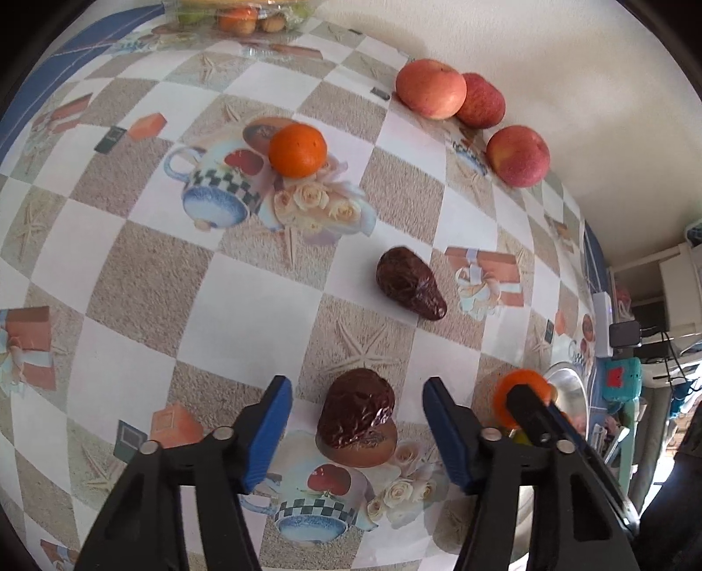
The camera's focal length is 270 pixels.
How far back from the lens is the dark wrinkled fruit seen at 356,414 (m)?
0.121
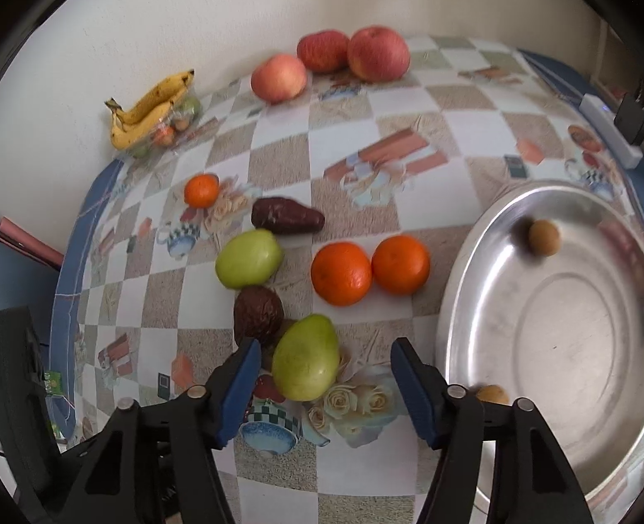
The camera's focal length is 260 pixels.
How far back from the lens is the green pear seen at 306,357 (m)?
0.131
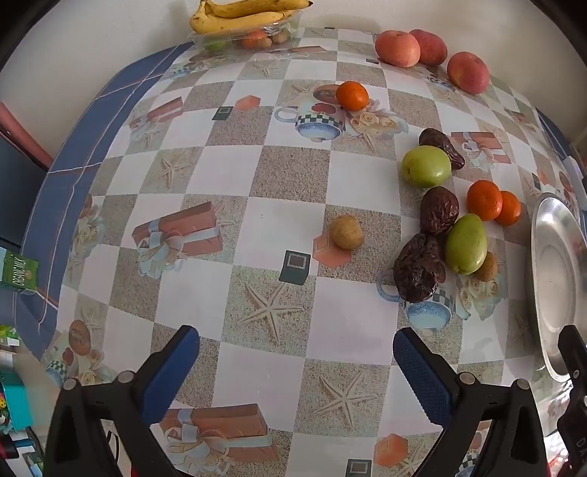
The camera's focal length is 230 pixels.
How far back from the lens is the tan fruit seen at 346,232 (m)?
0.163
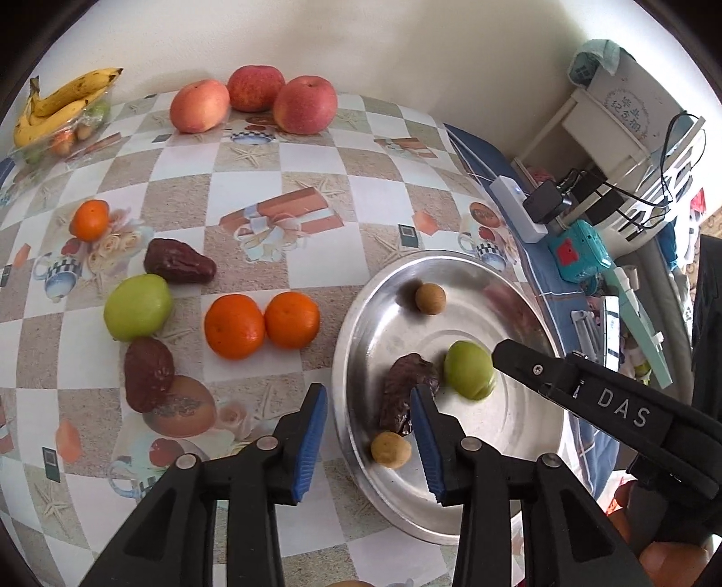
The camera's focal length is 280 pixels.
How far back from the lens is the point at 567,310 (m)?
0.340
